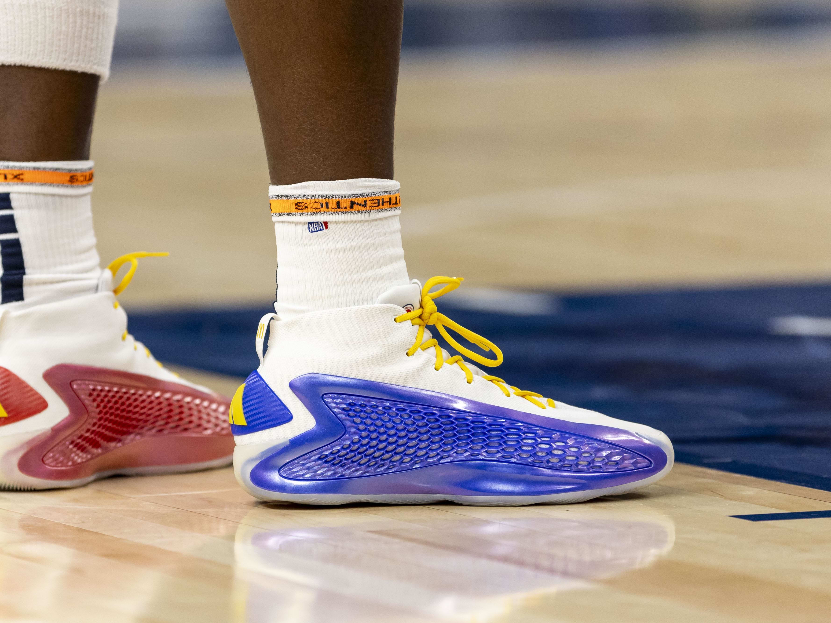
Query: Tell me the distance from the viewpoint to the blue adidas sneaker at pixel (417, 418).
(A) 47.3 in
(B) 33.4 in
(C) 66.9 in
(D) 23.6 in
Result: C
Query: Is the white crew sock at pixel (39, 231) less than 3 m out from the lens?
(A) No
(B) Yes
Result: B
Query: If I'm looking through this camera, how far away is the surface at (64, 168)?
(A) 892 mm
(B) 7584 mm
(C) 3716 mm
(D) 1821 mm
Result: D
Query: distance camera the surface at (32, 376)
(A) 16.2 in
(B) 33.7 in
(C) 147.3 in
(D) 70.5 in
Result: D
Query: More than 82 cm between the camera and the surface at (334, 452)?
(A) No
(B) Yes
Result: B
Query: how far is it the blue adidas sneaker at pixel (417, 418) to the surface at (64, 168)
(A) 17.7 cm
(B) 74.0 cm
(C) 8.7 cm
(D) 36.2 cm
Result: D
